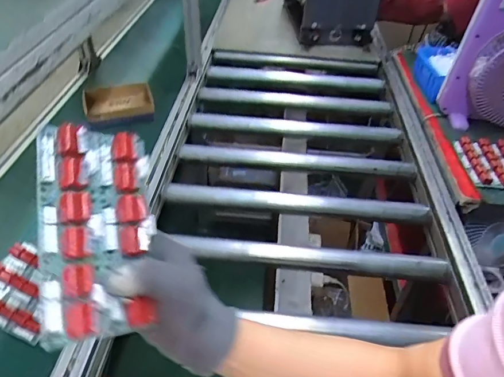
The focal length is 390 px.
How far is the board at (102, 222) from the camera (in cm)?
31.1
